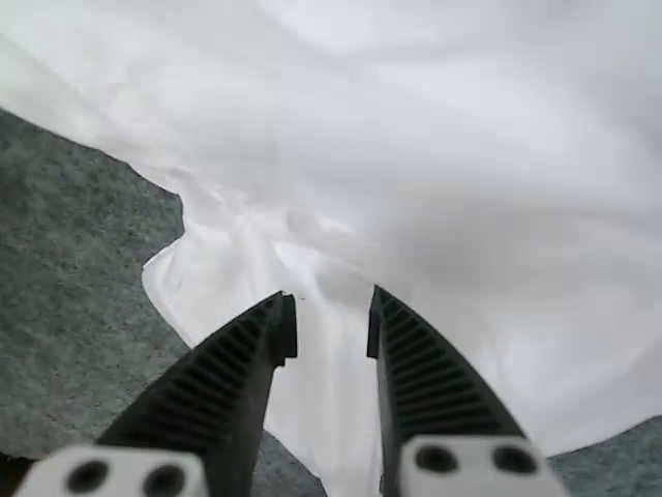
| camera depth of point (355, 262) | 148 millimetres |
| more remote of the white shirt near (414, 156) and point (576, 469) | point (576, 469) |
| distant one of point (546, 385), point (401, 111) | point (546, 385) |
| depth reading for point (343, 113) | 125 millimetres |
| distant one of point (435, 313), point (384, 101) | point (435, 313) |
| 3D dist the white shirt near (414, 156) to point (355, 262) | 38 millimetres |
